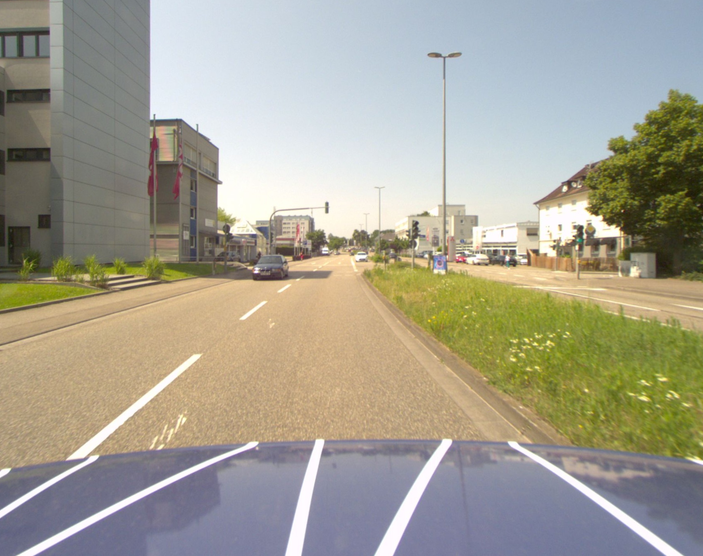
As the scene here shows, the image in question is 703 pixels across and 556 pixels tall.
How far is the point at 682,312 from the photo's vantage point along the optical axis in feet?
39.4

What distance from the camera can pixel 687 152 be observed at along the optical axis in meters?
20.0

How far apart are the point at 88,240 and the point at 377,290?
59.5ft

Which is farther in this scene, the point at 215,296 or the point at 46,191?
the point at 46,191

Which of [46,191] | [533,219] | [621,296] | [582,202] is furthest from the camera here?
[533,219]

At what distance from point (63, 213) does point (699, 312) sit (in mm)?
27029

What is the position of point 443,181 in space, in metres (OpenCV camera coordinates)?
(3.95, -4.33, 16.90)

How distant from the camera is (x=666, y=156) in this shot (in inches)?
818

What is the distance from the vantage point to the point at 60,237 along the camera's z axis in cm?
1890

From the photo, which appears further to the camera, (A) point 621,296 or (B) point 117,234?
(B) point 117,234

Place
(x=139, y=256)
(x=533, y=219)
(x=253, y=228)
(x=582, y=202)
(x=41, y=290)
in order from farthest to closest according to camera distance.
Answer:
(x=533, y=219) → (x=253, y=228) → (x=582, y=202) → (x=139, y=256) → (x=41, y=290)

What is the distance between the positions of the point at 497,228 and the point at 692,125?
58.8m

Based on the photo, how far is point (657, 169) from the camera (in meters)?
23.9

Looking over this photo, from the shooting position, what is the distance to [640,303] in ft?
45.6

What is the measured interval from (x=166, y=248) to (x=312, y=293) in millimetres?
25501

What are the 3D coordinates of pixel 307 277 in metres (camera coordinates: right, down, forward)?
(-2.87, -0.07, 23.19)

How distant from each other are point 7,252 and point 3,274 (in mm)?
5644

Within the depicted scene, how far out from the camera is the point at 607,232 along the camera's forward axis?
45.1 metres

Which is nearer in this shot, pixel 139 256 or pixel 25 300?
pixel 25 300

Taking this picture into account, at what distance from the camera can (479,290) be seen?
11.3 metres

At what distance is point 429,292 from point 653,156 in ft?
64.0

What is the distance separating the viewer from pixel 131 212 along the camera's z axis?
25011mm

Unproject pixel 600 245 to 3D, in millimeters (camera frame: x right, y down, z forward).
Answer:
(28537, -3902, 46351)
